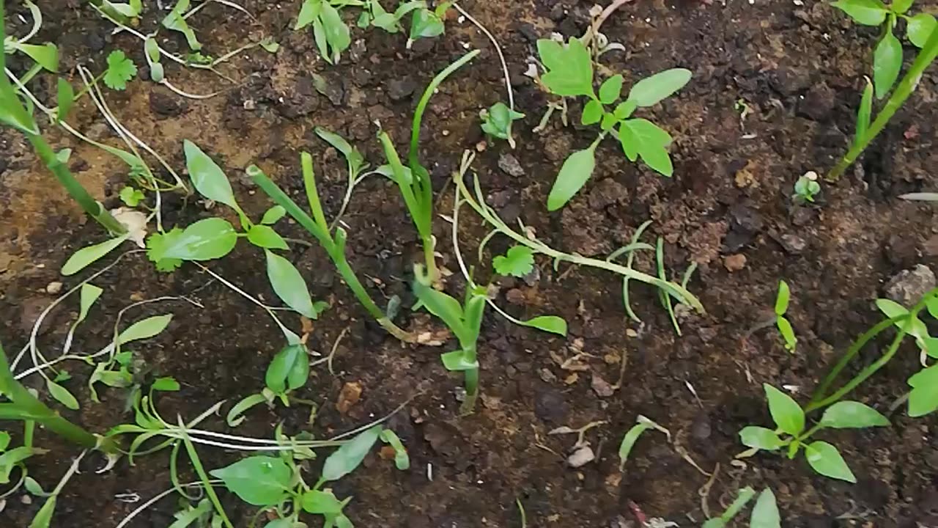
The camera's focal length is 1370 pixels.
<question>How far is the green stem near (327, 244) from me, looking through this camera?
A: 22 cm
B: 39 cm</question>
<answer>B</answer>
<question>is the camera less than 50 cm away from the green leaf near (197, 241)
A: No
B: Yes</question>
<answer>B</answer>
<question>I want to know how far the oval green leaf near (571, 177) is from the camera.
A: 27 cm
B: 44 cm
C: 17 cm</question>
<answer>B</answer>
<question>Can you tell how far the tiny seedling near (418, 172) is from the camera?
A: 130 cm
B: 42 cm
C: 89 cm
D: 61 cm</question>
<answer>B</answer>
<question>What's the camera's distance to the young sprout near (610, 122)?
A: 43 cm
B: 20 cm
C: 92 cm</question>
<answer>A</answer>
